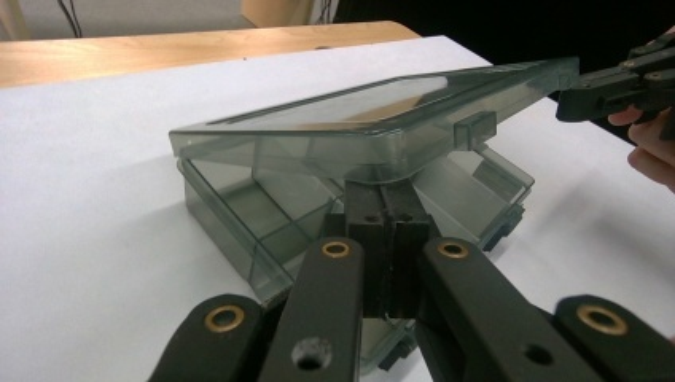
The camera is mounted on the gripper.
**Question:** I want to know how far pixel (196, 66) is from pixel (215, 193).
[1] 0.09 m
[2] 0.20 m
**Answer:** [2] 0.20 m

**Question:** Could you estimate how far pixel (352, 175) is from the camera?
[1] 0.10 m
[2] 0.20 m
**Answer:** [1] 0.10 m

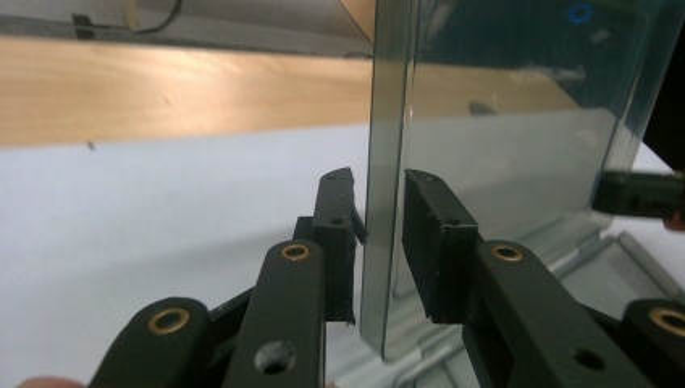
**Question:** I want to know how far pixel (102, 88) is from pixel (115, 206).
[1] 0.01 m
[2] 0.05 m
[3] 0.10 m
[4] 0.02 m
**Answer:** [3] 0.10 m

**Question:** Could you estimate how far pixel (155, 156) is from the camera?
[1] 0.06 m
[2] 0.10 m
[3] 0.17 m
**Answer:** [3] 0.17 m

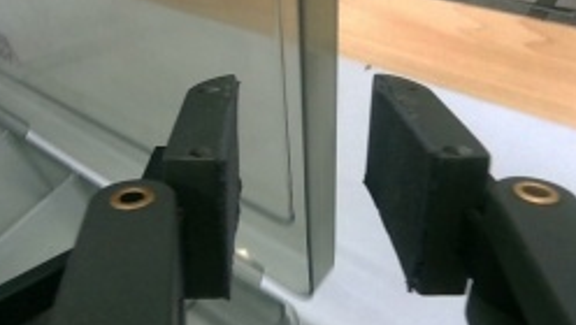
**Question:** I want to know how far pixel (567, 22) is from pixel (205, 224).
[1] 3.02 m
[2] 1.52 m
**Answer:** [2] 1.52 m

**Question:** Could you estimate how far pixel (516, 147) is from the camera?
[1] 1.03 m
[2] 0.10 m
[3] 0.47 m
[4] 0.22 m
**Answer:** [4] 0.22 m

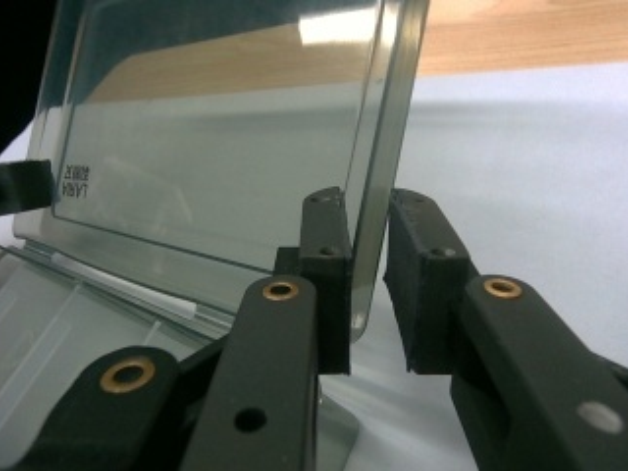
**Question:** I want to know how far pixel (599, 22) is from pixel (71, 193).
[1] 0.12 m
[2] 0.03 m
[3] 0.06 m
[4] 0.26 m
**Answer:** [4] 0.26 m

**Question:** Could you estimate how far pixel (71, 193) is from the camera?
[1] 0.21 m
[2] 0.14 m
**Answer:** [1] 0.21 m

